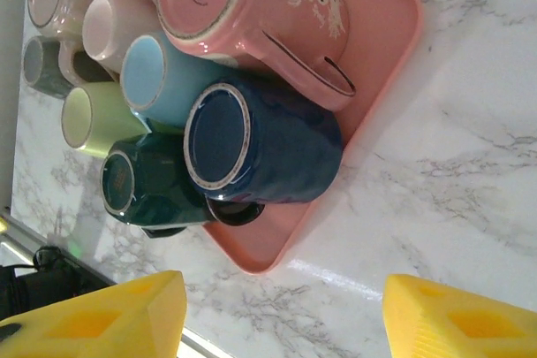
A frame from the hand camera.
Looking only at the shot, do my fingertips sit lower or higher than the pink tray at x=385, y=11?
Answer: In the shot, the fingertips appear lower than the pink tray at x=385, y=11.
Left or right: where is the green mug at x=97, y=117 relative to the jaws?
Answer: It's left for the green mug at x=97, y=117.
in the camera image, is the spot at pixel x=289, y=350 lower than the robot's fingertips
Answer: Yes.
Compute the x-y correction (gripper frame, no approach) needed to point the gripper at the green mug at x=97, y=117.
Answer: To center the green mug at x=97, y=117 on the tool axis, the gripper moves 16.2 centimeters left and 2.3 centimeters down.
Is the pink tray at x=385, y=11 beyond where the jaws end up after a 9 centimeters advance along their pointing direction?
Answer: Yes.
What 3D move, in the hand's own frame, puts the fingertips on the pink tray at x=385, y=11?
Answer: The gripper should go 7.3 centimeters right, 6.2 centimeters up and 20.6 centimeters forward.
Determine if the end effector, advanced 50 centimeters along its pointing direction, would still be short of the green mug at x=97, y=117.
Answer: No.
